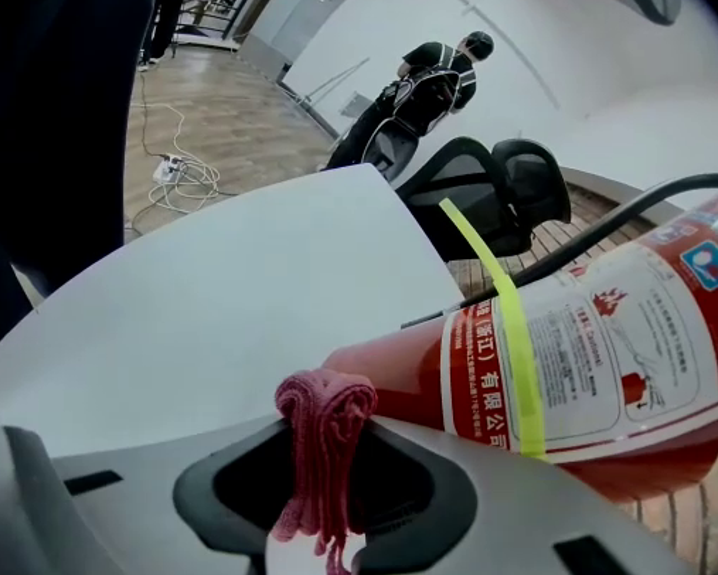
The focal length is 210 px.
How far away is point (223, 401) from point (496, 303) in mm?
174

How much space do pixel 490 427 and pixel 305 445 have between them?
0.075m

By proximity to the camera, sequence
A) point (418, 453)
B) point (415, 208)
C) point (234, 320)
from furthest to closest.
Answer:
point (415, 208) > point (234, 320) > point (418, 453)

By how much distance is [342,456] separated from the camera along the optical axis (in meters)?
0.074

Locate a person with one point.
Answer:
(434, 80)

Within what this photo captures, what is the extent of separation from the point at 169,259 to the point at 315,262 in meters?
0.140

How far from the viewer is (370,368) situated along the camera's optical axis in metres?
0.127

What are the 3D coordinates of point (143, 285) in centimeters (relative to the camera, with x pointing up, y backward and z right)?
(0.6, -10.4, -14.5)

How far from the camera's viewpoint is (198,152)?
3.338 ft

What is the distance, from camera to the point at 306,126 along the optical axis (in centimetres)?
208.3

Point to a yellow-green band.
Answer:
[503,306]

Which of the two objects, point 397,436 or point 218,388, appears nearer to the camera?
point 397,436

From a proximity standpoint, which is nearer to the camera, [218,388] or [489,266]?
[218,388]

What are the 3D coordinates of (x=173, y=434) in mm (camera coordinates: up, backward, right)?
(-89, -83, -111)

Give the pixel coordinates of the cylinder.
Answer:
[588, 360]

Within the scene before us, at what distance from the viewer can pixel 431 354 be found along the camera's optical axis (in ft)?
0.338

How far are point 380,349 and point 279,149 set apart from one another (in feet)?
6.581

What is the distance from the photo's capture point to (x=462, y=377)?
8.4 centimetres

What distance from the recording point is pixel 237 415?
0.382 ft

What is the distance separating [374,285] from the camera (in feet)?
0.955

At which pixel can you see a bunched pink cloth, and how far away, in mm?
(322, 432), 75 mm
